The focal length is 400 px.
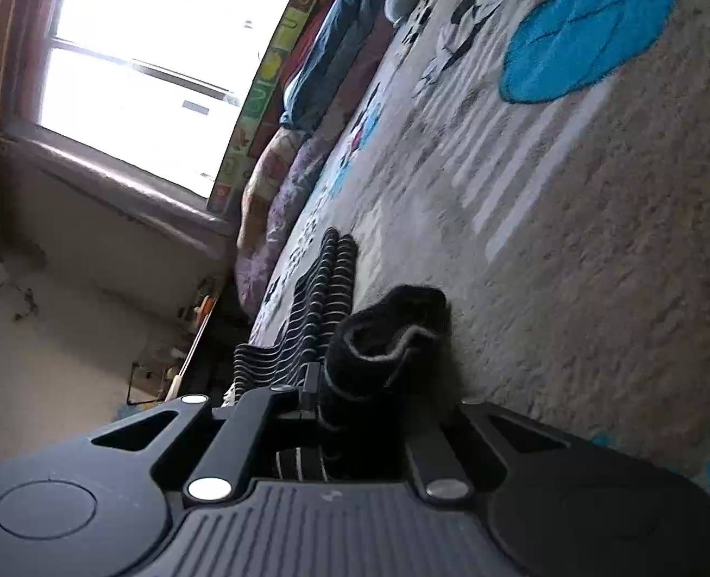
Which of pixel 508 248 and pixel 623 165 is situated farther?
pixel 508 248

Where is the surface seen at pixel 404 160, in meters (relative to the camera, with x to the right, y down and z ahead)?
(0.042, -0.106, 0.323)

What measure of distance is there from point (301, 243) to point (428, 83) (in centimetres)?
60.3

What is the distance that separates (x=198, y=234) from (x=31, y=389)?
4.292 feet

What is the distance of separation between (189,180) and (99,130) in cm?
60.9

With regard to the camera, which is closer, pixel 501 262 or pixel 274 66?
pixel 501 262

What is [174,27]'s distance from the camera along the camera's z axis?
1472 mm

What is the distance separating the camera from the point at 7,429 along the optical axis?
55.73 inches

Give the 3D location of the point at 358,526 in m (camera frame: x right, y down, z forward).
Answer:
(0.001, 0.032, 0.049)

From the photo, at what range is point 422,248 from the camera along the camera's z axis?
0.695 ft

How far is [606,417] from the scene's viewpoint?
0.070m

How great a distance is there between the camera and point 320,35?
3.689ft

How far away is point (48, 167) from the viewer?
1.652m

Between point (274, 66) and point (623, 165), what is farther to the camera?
point (274, 66)

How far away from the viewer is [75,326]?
6.698 feet

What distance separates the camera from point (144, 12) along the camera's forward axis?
4.626 ft

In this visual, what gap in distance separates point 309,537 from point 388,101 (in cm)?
57.4

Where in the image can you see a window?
(144, 57)
